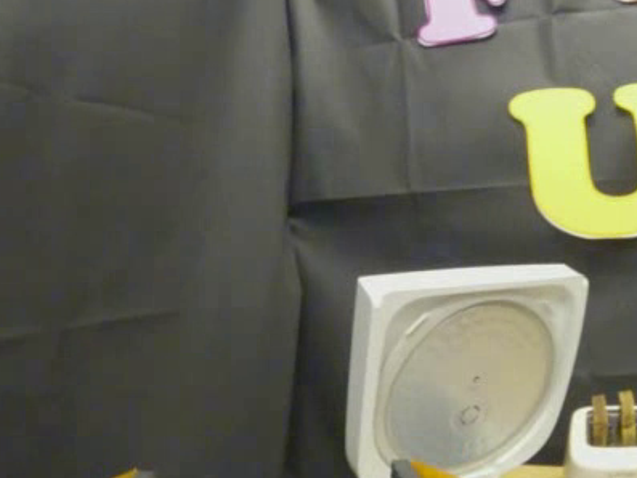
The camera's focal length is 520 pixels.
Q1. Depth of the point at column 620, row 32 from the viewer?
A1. 86.1cm

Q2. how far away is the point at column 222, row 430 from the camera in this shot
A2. 97.5cm

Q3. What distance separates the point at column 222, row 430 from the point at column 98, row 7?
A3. 97.9cm

